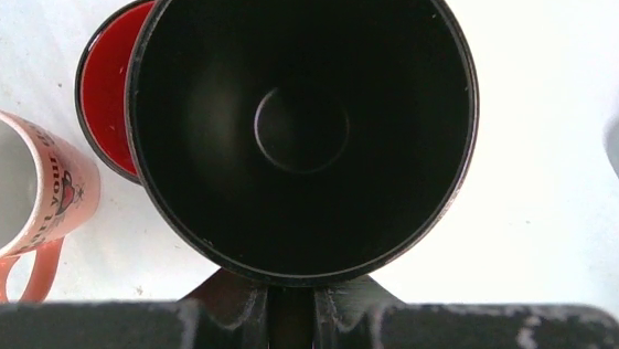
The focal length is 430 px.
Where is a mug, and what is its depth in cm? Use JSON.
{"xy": [301, 82], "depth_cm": 14.7}
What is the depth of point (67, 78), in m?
0.272
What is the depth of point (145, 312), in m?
0.035
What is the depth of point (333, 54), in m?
0.129
